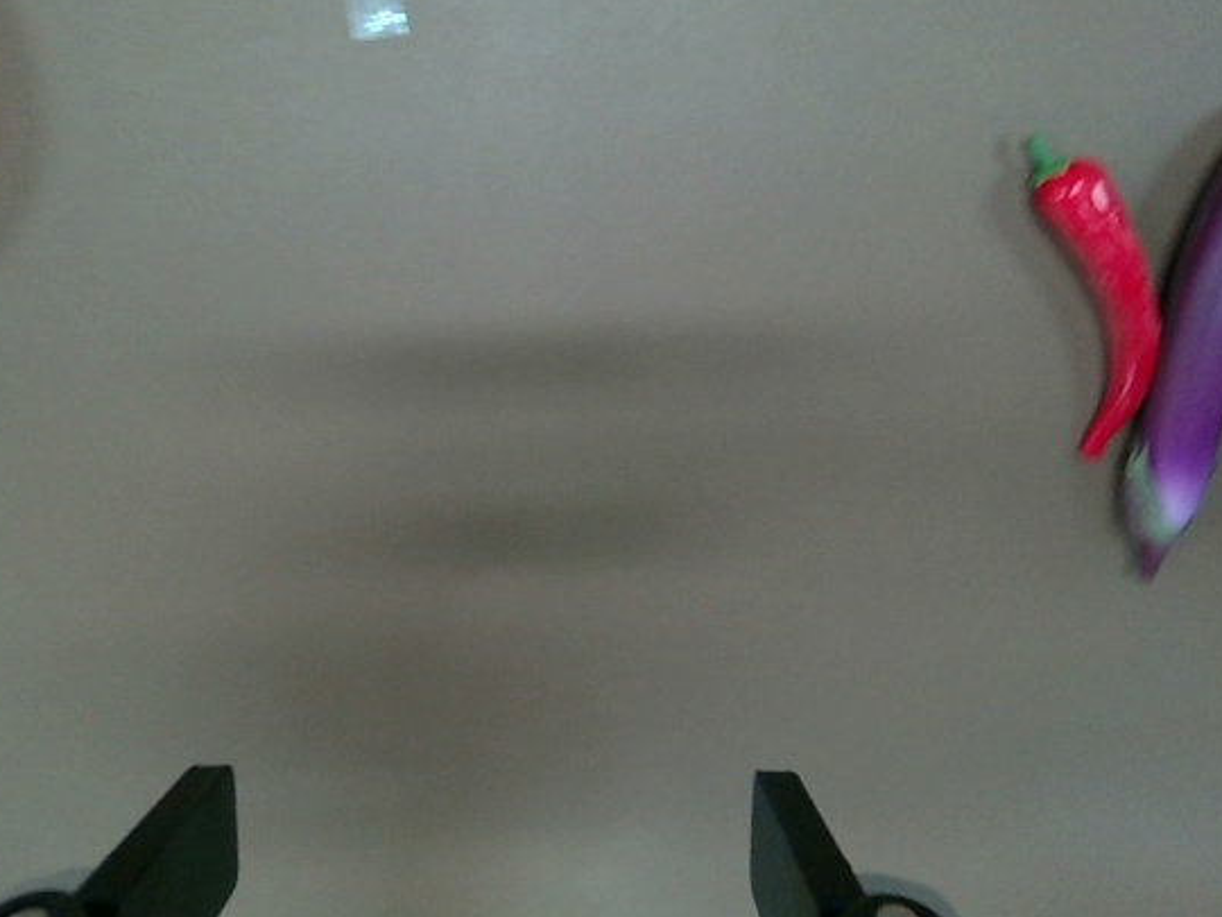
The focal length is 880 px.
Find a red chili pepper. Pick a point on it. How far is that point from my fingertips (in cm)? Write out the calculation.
Where the fingertips would meet: pixel (497, 787), depth ≈ 16.4 cm
Red chili pepper: pixel (1076, 195), depth ≈ 42.0 cm
Forward = object depth − fingertip depth = 42.0 − 16.4 = 25.6 cm
Right of the fingertips ≈ 26.3 cm
Down from the fingertips ≈ -18.8 cm
Distance = √(forward² + right² + down²) = √(25.6² + 26.3² + (-18.8)²) = 41.2 cm
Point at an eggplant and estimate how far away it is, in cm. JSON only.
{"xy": [1220, 270], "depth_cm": 41.4}
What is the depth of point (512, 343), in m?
0.460
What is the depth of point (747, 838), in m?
0.573
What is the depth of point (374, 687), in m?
0.532
